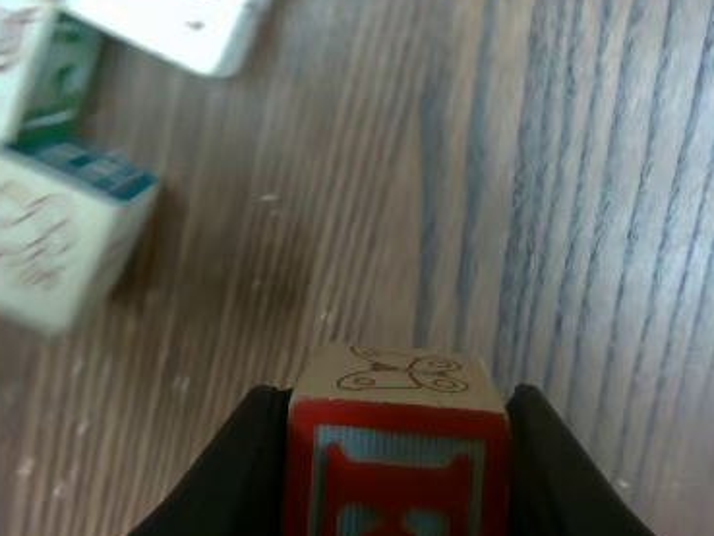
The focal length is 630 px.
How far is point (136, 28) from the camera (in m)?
0.115
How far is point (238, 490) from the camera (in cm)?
6.6
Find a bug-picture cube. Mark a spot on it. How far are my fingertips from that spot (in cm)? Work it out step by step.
Where the fingertips would meet: at (371, 422), depth ≈ 9.5 cm
Bug-picture cube: at (399, 422), depth ≈ 7.9 cm
Forward = object depth − fingertip depth = 7.9 − 9.5 = -1.6 cm
Right of the fingertips ≈ 0.4 cm
Down from the fingertips ≈ -0.6 cm
Straight-line distance = √(forward² + right² + down²) = √((-1.6)² + 0.4² + (-0.6)²) = 1.8 cm
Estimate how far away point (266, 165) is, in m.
0.152
